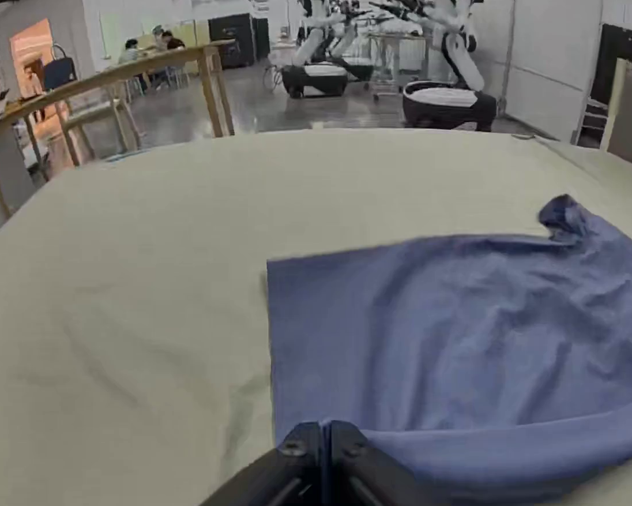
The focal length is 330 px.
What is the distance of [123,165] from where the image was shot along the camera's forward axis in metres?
0.83

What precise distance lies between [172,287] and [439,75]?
4.48 meters

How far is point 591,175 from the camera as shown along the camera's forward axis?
27.36 inches

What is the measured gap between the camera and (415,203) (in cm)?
54.2

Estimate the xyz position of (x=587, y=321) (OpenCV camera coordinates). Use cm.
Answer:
(32.0, 7.3, 29.4)

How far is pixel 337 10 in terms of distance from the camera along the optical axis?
2880 millimetres

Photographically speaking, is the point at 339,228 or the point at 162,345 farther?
the point at 339,228

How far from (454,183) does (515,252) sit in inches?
9.70

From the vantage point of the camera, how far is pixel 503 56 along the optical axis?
2.57m

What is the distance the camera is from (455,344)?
29.8 centimetres

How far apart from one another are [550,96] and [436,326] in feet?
10.01

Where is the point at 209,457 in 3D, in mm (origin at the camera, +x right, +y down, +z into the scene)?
(-90, 167, 226)

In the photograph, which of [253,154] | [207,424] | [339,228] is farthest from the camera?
[253,154]

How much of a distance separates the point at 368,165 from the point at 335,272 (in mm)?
371

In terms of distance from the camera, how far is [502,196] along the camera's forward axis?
1.859 feet

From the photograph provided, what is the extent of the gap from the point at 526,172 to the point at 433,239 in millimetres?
455

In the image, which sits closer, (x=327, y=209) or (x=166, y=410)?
(x=166, y=410)

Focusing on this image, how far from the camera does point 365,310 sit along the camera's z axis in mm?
342

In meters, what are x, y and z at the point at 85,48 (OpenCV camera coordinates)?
(-4.337, -3.988, 4.463)

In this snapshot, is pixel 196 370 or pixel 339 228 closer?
pixel 196 370

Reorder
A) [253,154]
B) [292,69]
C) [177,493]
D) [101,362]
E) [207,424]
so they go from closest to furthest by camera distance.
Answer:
[177,493] → [207,424] → [101,362] → [253,154] → [292,69]

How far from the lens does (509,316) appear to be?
0.32 metres

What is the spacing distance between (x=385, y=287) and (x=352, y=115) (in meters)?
2.81
